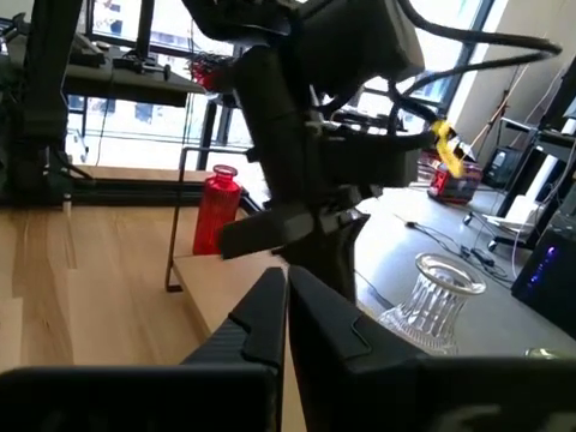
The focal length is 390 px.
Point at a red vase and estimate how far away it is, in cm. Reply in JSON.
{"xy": [220, 203], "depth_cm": 53.1}
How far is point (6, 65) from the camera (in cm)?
97.3
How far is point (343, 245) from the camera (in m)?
0.297
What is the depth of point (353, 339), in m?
0.065
